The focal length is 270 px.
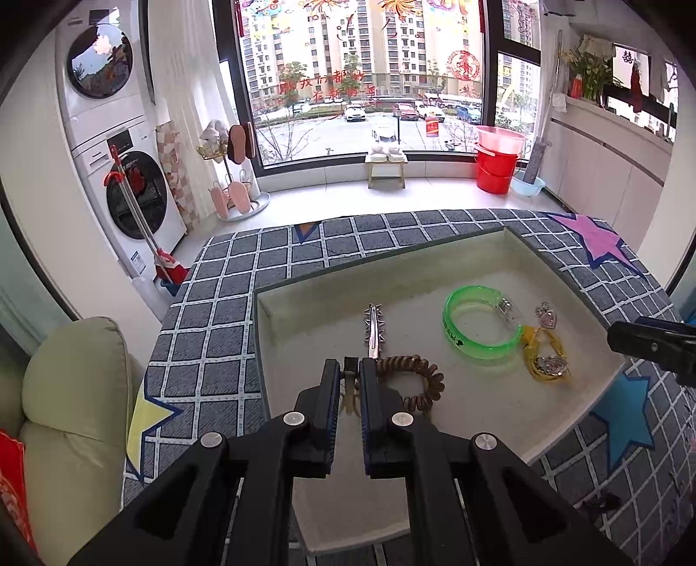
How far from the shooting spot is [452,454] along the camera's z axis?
63mm

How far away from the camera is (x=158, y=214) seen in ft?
4.013

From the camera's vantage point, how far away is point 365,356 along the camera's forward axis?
0.211 meters

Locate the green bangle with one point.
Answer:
(478,330)

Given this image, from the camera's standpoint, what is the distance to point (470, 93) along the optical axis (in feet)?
4.532

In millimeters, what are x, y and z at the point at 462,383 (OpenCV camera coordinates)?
(85, 65, 184)

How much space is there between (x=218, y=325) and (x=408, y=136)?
6.359ft

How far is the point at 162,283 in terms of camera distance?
3.482 feet

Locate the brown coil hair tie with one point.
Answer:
(419, 378)

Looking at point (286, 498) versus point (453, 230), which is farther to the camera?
point (453, 230)

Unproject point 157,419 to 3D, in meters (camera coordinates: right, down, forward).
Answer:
(-0.173, 0.109, 0.175)

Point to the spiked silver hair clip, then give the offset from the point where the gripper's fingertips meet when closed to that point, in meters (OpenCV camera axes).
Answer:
(372, 330), offset (0.018, -0.007, 0.091)

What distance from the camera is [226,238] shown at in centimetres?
36.0

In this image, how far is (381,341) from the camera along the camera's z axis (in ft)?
0.715

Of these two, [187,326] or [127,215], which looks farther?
[127,215]

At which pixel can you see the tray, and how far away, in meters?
[513, 243], 0.266 meters

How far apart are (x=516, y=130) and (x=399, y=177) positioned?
111.0cm

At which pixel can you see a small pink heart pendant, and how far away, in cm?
[547, 317], 21.0 cm

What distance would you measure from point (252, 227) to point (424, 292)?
1.468m

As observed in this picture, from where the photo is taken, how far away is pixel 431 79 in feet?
4.389

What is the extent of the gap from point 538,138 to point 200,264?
2.261 m

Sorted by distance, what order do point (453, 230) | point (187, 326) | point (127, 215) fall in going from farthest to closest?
point (127, 215) > point (453, 230) > point (187, 326)

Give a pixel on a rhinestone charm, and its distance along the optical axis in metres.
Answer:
[545, 359], 0.184 metres
